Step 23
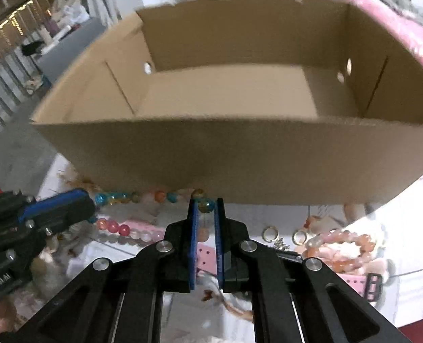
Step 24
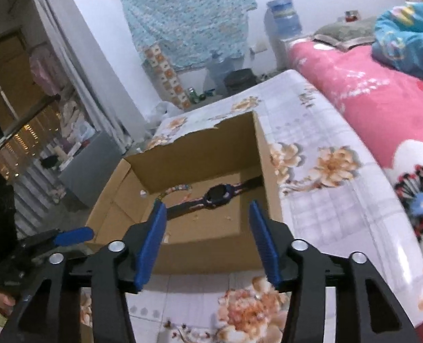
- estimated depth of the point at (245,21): 1604 mm.
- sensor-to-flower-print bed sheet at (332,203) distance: 259 mm.
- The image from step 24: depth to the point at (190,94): 2095 mm.
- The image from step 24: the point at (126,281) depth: 64 mm.
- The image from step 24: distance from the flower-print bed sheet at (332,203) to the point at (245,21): 2001 mm.
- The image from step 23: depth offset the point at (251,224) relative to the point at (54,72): -813 mm.
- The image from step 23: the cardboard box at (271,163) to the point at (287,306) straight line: 63 mm.
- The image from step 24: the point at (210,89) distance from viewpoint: 2121 mm.
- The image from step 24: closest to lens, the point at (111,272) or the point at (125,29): The point at (111,272).
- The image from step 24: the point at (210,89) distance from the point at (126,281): 2252 mm.
